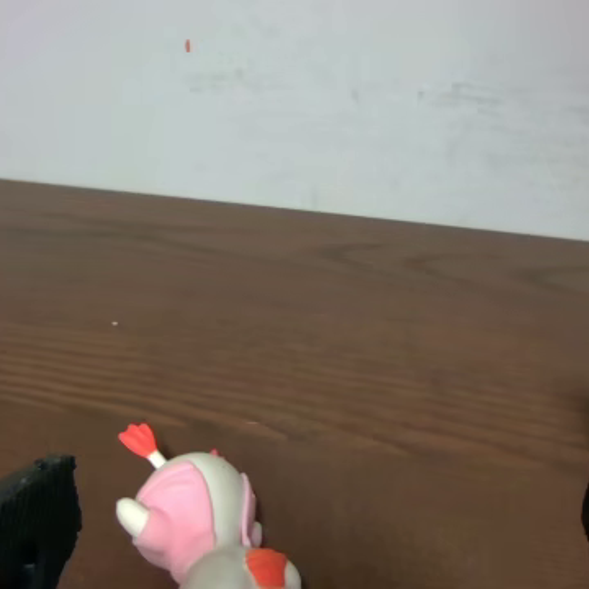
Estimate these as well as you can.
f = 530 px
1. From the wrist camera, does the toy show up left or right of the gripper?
Left, judging by the image.
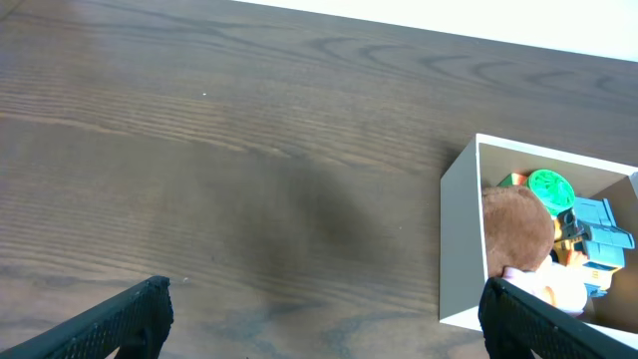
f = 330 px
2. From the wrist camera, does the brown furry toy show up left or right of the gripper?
Right, judging by the image.
